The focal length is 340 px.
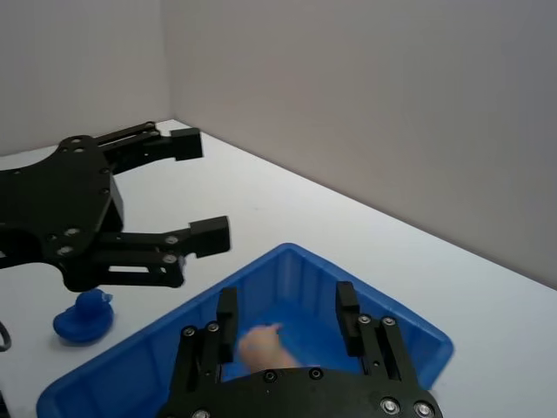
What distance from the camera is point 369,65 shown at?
48.3 centimetres

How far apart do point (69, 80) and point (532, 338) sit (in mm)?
848

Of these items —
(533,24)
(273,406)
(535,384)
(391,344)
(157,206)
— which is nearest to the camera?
(273,406)

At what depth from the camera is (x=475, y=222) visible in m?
0.460

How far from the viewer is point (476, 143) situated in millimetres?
424

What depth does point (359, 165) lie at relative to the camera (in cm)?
55.6

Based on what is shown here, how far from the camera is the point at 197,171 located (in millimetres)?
642

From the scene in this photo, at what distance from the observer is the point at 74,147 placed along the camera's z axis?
187 millimetres

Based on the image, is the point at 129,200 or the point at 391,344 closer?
the point at 391,344

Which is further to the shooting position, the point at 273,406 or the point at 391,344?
the point at 391,344

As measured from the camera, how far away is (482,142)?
1.374ft

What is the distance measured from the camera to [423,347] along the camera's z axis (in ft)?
0.901

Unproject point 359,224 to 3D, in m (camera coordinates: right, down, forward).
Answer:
(0.125, 0.022, 0.518)

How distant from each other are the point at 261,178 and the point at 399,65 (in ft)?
0.958

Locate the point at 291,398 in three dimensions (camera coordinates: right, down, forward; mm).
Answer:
(4, 57, 103)

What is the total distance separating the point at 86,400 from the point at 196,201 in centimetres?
34.8

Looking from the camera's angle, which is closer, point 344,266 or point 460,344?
point 460,344

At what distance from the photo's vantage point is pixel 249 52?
0.626m

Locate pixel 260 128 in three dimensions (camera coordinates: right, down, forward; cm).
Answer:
(-3.1, -16.1, 68.3)

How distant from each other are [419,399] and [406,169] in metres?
0.442

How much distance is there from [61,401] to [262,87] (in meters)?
0.557

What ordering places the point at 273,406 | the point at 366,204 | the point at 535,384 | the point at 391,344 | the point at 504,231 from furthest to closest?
the point at 366,204 > the point at 504,231 > the point at 535,384 > the point at 391,344 > the point at 273,406

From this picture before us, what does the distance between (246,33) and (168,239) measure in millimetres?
565
